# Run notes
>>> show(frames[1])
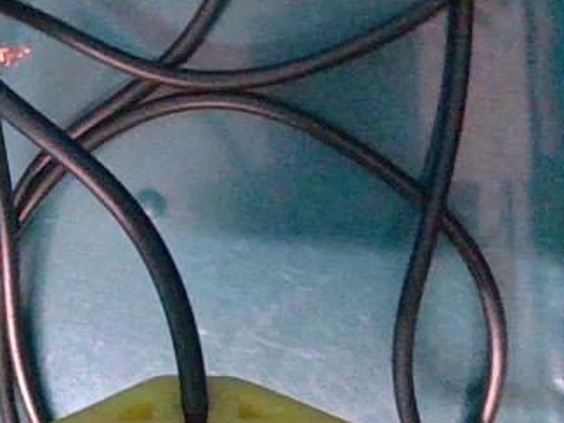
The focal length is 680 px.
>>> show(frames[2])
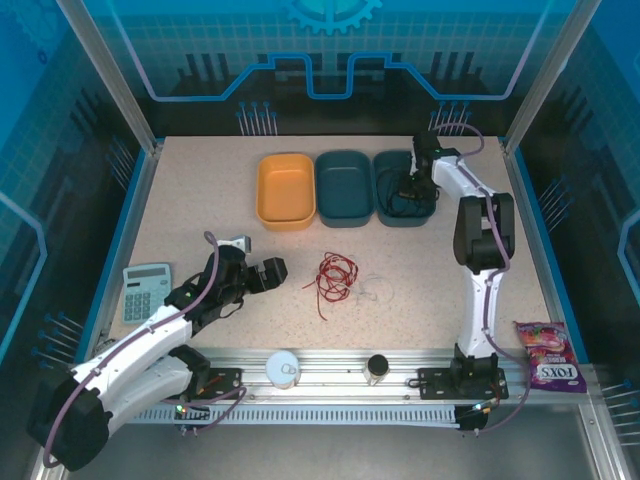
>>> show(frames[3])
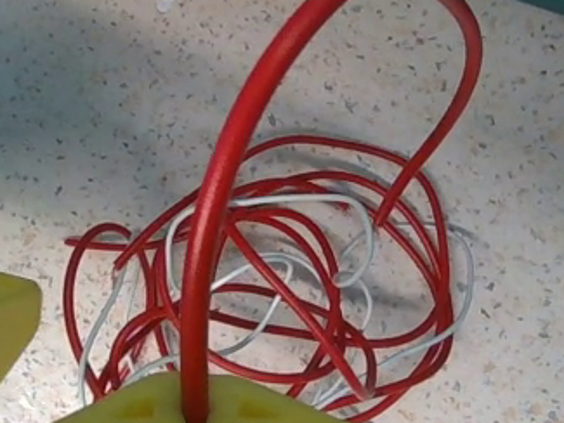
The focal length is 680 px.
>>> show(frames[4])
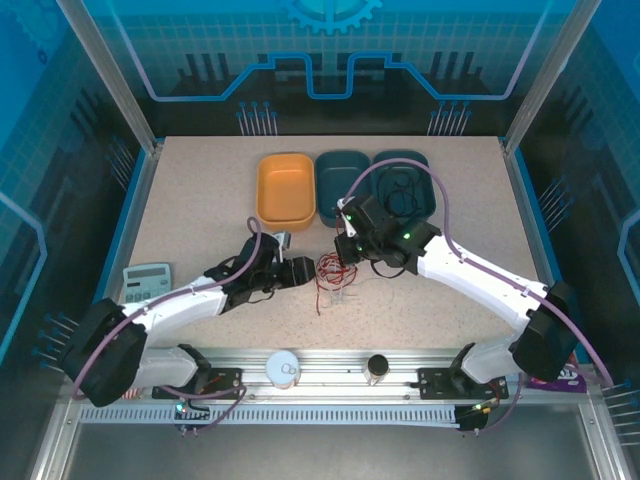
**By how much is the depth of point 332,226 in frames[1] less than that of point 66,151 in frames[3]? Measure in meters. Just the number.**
0.172

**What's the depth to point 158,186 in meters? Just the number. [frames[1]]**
0.117

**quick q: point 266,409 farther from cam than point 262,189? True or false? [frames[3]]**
false

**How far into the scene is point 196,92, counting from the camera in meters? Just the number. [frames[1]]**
0.111

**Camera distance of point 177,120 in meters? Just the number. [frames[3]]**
0.285

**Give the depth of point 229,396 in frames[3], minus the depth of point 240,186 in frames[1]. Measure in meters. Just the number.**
-0.031

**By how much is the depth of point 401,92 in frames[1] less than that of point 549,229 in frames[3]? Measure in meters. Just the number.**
0.157

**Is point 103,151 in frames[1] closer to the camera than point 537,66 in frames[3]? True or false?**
true

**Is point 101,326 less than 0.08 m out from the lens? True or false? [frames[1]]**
false

